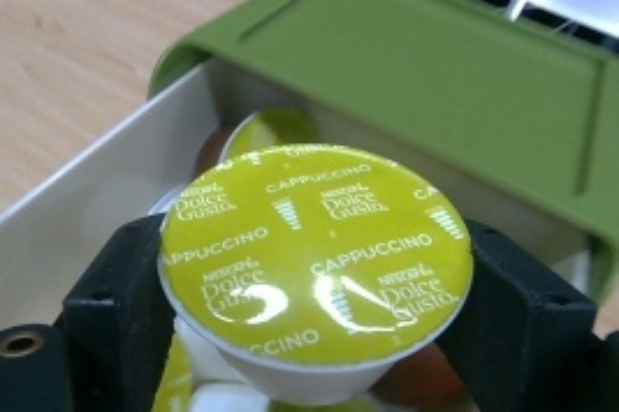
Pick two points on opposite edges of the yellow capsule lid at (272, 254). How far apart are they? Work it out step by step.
Actual span ≈ 4.9 cm
Endpoints: (161, 254), (469, 254)
Apparent span = 469 − 161 = 308 px
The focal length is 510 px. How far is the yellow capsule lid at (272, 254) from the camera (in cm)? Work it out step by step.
Distance from the camera = focal length × actual span ÷ apparent span = 510 × 4.9 ÷ 308 = 8.1 cm
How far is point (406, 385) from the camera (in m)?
0.156
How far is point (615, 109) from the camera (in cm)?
17.6
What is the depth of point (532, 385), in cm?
7.0
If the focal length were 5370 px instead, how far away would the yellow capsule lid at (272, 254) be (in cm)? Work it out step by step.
Distance from the camera = focal length × actual span ÷ apparent span = 5370 × 4.9 ÷ 308 = 85.4 cm
